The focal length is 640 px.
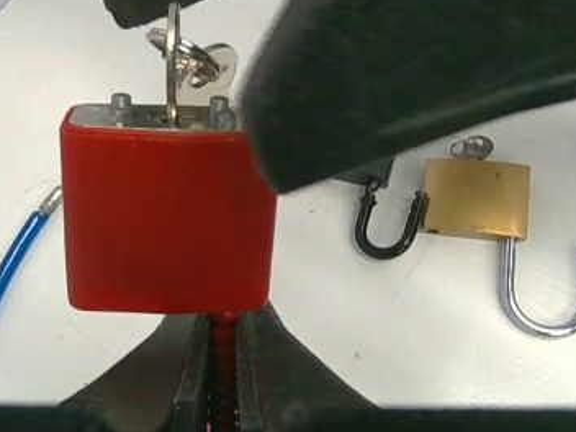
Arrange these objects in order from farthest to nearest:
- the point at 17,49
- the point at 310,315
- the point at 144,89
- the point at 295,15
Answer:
the point at 17,49, the point at 144,89, the point at 310,315, the point at 295,15

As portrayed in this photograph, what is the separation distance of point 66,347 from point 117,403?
0.407 m

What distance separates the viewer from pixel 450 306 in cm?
42.1

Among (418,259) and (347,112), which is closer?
(347,112)

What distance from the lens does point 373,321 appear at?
42.5cm

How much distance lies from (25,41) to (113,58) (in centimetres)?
9.7

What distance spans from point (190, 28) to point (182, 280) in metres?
0.488

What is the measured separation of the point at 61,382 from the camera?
44.1cm

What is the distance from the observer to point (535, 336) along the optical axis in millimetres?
406

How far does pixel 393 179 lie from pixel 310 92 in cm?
40.6

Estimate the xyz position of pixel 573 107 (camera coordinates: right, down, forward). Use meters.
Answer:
(0.200, -0.077, 0.461)

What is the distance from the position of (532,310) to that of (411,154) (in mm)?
133

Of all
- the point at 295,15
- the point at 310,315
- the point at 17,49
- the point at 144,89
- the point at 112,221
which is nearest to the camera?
the point at 295,15

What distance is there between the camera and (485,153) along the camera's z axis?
44.4 centimetres

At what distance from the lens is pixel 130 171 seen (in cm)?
8.6

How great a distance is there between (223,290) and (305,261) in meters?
0.354

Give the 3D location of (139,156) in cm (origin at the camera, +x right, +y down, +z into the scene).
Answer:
(-2.0, -0.8, 8.5)

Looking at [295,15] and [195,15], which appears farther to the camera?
[195,15]

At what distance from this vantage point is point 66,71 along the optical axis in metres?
0.549

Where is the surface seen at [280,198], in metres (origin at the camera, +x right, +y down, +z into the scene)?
(-0.006, -0.013, 0.468)

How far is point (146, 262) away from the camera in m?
0.091

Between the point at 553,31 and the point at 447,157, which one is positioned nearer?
the point at 553,31

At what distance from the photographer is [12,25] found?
0.581 meters
